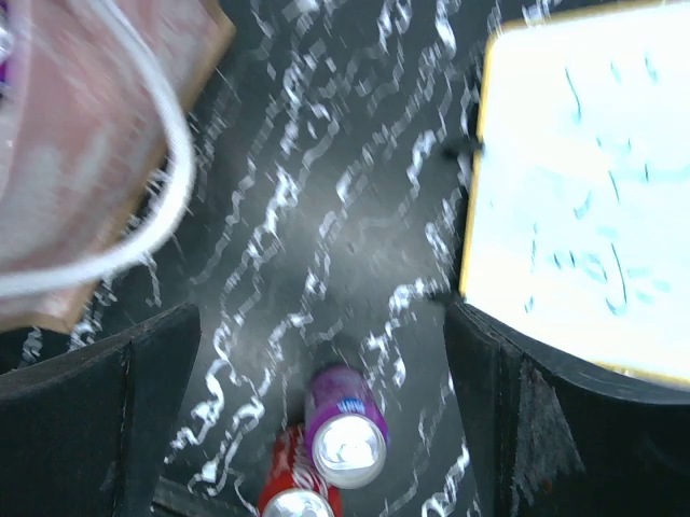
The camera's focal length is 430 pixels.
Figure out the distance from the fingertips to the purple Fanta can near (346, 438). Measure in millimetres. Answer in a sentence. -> It's 198 millimeters.
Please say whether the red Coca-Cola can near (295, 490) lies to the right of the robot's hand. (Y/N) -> N.
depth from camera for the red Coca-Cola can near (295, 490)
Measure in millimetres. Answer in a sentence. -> The depth is 311 millimeters.
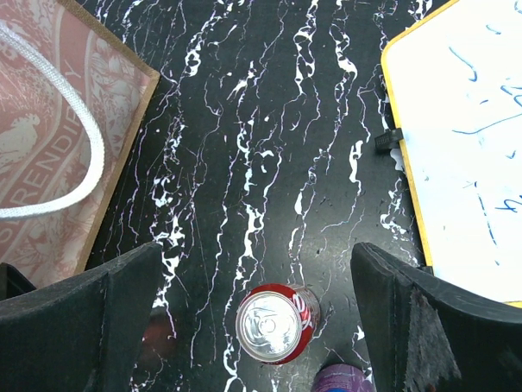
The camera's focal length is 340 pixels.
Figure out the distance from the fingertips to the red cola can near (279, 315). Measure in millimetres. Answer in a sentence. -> It's 136 millimeters.
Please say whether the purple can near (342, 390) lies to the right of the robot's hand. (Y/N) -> Y.
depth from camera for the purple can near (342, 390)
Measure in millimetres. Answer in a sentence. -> The depth is 264 millimeters.
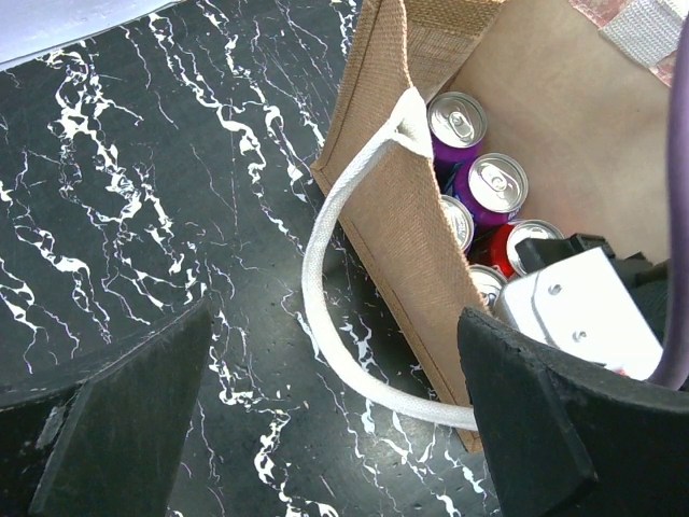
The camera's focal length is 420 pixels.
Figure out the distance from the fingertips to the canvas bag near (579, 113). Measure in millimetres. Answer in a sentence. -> It's 283 millimeters.
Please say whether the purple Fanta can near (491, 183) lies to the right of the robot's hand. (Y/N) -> Y.
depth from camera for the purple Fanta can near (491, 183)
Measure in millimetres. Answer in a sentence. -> The depth is 358 millimeters.
